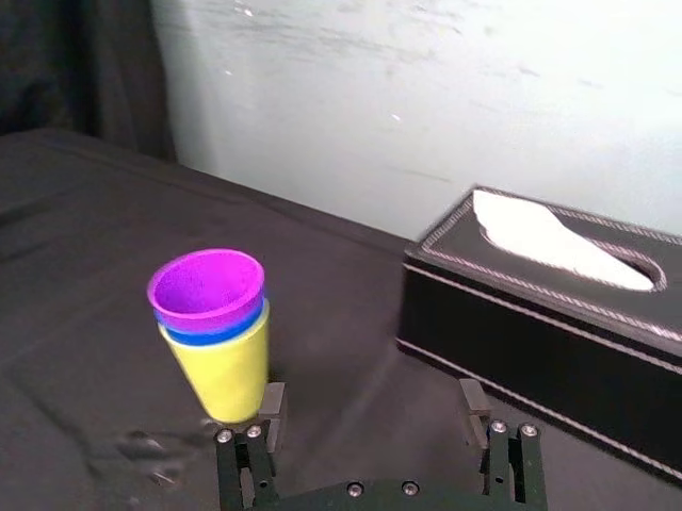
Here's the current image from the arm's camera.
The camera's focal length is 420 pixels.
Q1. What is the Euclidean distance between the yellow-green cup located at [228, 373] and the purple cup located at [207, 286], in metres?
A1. 0.058 m.

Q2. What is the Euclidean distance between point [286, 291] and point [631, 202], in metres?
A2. 0.466 m.

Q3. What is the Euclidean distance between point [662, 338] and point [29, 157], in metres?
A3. 0.852 m.

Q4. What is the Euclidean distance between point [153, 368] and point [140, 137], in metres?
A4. 0.748 m.

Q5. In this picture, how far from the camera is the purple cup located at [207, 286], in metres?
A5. 0.271 m.

